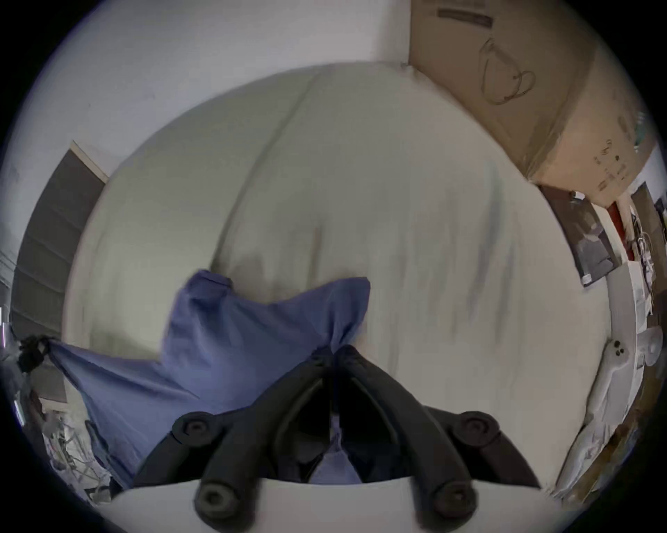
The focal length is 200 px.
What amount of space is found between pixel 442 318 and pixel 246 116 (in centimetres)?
44.7

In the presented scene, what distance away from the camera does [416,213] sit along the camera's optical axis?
0.161 meters

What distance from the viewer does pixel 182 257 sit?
0.177 m

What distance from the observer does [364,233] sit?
15.9cm

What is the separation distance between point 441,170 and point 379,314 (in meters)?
0.169

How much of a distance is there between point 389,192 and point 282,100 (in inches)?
12.93

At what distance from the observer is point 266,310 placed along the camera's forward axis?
0.145 metres

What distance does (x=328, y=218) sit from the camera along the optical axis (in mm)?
169

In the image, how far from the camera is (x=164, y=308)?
6.22 inches

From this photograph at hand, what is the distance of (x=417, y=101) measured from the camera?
0.247m

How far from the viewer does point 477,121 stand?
22.1 centimetres

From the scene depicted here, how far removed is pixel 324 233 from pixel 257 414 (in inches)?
5.44

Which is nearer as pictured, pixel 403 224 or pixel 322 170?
pixel 403 224

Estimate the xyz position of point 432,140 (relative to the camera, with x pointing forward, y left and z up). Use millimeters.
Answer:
(199, -127, 163)

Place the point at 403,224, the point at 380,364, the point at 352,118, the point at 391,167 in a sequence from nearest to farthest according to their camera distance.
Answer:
the point at 380,364
the point at 403,224
the point at 391,167
the point at 352,118

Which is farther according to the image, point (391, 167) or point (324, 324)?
point (391, 167)

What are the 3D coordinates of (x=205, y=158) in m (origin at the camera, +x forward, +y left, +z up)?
(0.249, 0.212, 0.180)

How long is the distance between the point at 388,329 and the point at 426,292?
0.133ft

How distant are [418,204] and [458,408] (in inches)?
6.88

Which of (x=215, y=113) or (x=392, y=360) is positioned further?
(x=215, y=113)

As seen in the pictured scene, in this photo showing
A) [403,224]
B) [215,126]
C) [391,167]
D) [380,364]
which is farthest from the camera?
[215,126]

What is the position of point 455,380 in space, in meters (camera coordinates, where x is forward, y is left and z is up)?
(0.110, -0.089, -0.083)

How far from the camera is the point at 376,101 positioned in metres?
0.251
